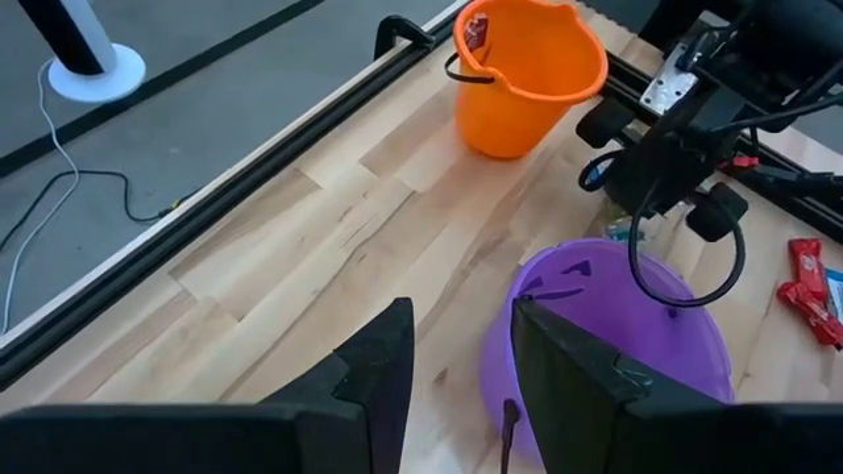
Prompt: Up or down, going by the wrist camera, to point the end effector at the thin black handle at [476, 79]? Reply in plain English.
Response: Per the wrist feed, pointing the jaws at the thin black handle at [476, 79] needs a move up.

Prompt: Along the approach direction, how far must the gripper still advance to reach the thin black handle at [476, 79]? Reply in plain English.
Response: Projected onto the approach axis, the distance from the fingertips to the thin black handle at [476, 79] comes to 35.1 cm.

Prompt: lateral offset of the thin black handle at [476, 79] from the gripper fingers? Reply in plain English.
Response: Relative to the jaws, the side-to-side position of the thin black handle at [476, 79] is 3.9 cm right.

Prompt: Please estimate the fingertips' distance from the purple bucket at [574, 277]. Reply in plain English.
Response: The purple bucket at [574, 277] sits 30.6 cm from the gripper's fingertips.

